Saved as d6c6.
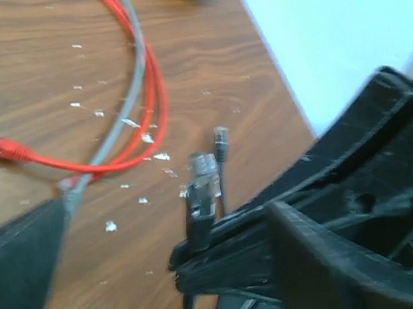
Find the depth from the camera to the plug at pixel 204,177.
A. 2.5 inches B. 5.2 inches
B

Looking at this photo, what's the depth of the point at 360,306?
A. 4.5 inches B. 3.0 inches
B

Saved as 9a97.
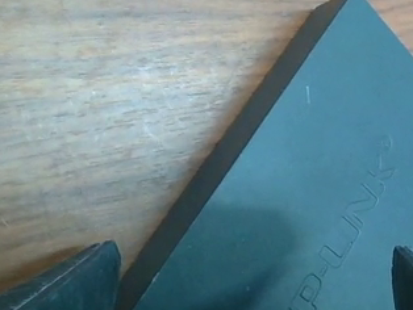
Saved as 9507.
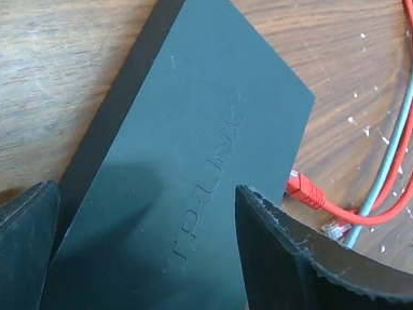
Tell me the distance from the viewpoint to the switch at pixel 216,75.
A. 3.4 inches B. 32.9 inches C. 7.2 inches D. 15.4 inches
C

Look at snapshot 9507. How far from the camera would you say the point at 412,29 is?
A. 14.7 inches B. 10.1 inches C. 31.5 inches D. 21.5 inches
A

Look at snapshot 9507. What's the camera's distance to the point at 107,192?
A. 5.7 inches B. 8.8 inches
A

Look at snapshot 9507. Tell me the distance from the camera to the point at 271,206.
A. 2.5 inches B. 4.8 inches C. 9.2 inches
B

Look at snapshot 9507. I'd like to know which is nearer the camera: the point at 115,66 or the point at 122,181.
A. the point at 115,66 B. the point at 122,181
B

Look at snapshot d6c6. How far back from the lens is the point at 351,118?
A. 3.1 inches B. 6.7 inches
B

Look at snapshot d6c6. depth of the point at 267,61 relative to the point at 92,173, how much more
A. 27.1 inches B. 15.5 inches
B

